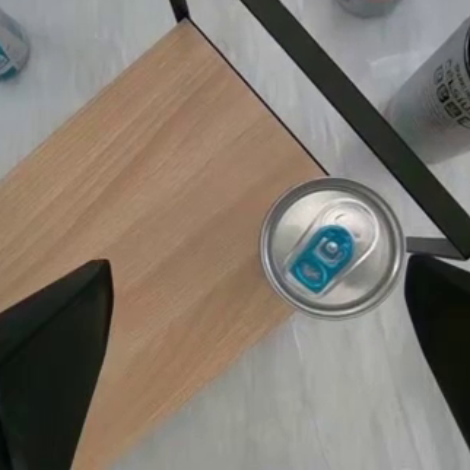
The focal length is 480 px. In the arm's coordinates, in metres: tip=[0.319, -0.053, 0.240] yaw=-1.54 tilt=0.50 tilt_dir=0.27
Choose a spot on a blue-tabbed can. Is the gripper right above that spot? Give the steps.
Blue-tabbed can: at (332, 250)
Going straight down, the gripper lands at: (264, 281)
Error right in the image ≈ 0.023 m
Error up in the image ≈ 0.011 m
Image right, in the arm's axes = (cos(yaw), sin(yaw)) = (cos(-1.54), sin(-1.54)) = (0.031, -1.000)
Image up, in the arm's axes = (-sin(yaw), cos(yaw)) = (1.000, 0.031)
Move = error right × image right + error up × image up = 0.023 × (0.031, -1.000) + 0.011 × (1.000, 0.031) = (0.012, -0.023) m
New position = tip + move = (0.319, -0.053) + (0.012, -0.023) = (0.331, -0.076) m
Length of the move = √(0.012² + (-0.023)²) = 0.026 m
Lined up (within 0.02 m)? 0.026 ≥ 0.02, so no
